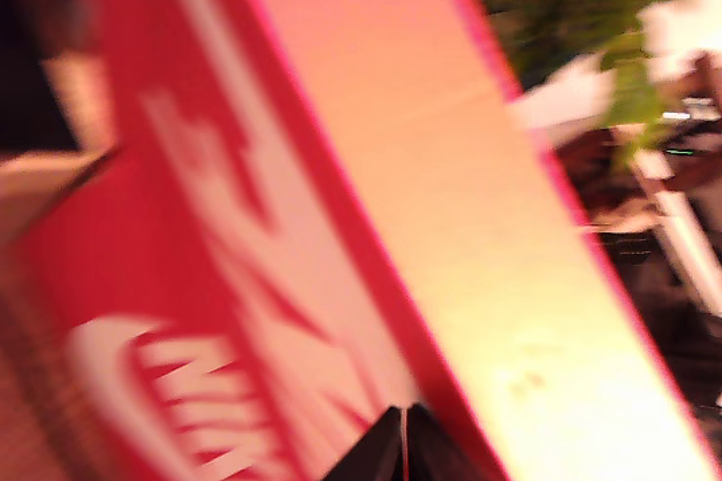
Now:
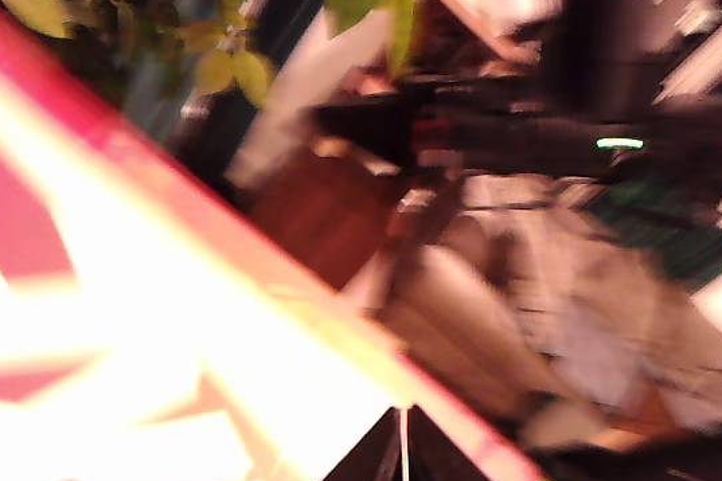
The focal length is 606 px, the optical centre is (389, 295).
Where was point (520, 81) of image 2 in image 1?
moved
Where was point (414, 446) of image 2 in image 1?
on the gripper
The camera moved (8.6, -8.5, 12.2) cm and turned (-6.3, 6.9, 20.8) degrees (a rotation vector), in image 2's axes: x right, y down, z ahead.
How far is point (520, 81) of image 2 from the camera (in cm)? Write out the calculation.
Match in image 1: it moved, so can't triangulate
Depth ≈ 38.9 cm
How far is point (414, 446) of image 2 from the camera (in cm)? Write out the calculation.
Match in image 1: it moves with the camera, so can't triangulate
Depth ≈ 11.0 cm
